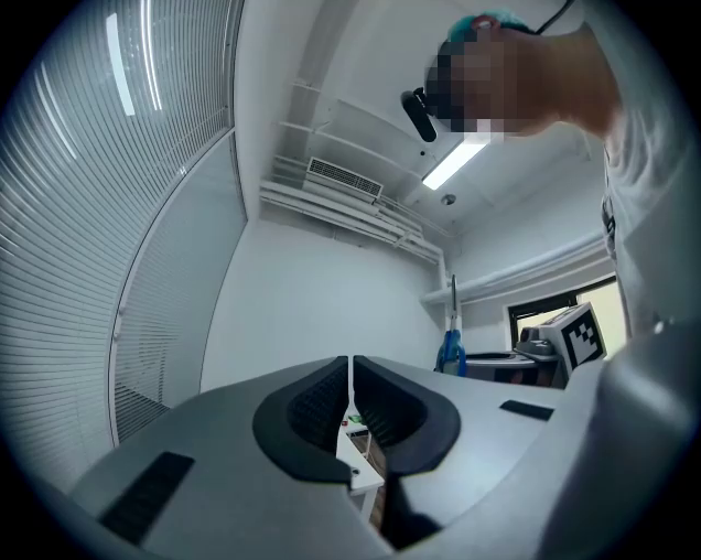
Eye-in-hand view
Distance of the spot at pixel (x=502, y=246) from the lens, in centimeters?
176.4
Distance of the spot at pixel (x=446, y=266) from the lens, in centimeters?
249.6
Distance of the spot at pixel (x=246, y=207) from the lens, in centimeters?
139.4
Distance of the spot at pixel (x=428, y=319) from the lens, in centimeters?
253.6
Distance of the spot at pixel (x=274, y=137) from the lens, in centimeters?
136.6
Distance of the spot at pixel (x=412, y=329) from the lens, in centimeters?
234.7
